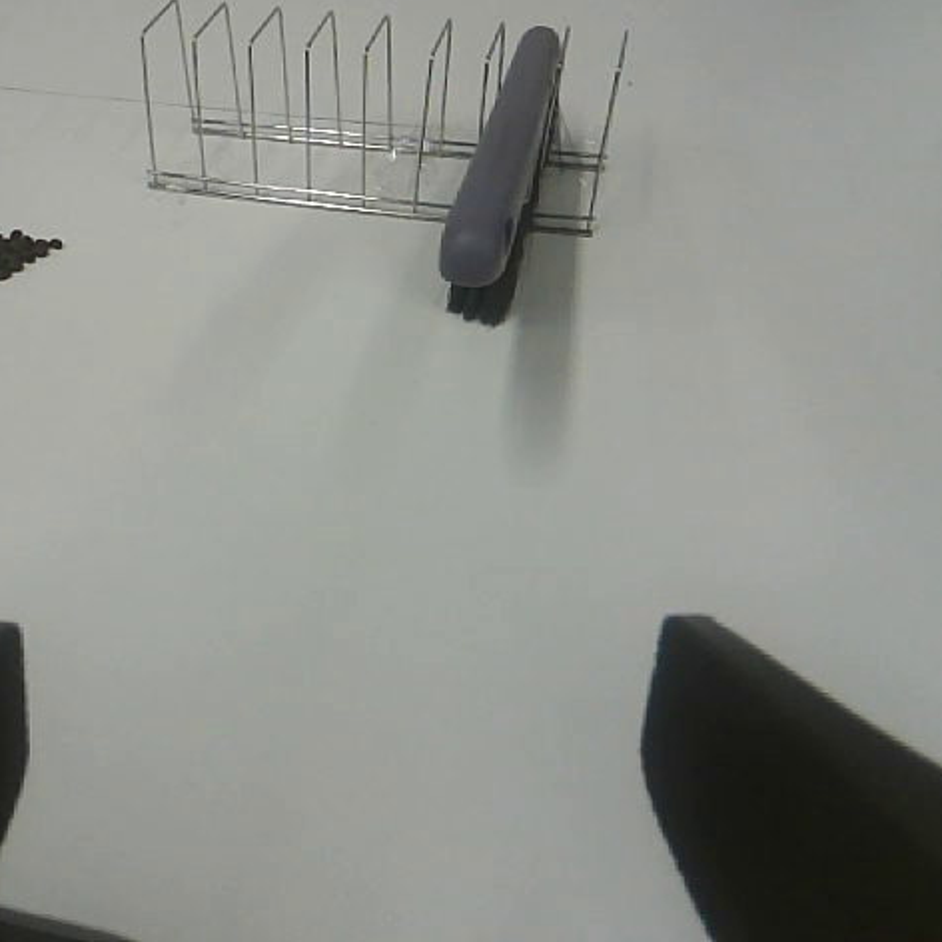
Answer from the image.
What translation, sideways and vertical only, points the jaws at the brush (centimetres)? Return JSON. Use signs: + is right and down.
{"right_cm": 8.9, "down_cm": -1.5}
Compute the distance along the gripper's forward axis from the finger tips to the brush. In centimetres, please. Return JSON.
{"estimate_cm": 38.6}
